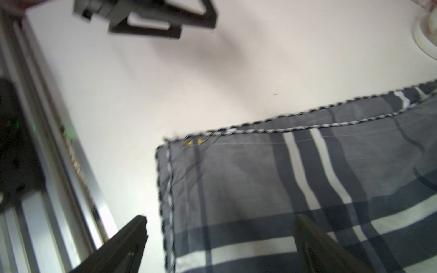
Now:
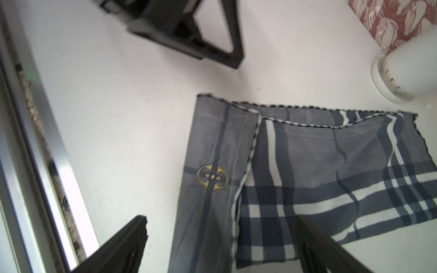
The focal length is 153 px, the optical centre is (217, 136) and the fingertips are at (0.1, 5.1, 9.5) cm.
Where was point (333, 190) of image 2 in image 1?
[417, 192]
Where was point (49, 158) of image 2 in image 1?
[92, 205]
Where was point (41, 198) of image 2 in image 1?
[90, 245]
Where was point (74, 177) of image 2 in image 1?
[113, 219]
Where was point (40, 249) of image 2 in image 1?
out of view
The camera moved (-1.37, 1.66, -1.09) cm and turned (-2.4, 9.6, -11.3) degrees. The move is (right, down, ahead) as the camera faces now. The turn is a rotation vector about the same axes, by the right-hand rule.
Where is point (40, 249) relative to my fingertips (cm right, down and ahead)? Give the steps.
Same point in image 1: out of view, so can't triangulate
Depth ≈ 15.6 cm
Right of the camera ≈ -18.1 cm
Down from the camera ≈ 10.8 cm
From the fingertips = (right, down, depth) - fingertips = (-18.1, 10.8, 15.6) - (0.1, 5.1, 9.5) = (-18.2, 5.7, 6.1) cm
Is that point where the fingertips would close? no
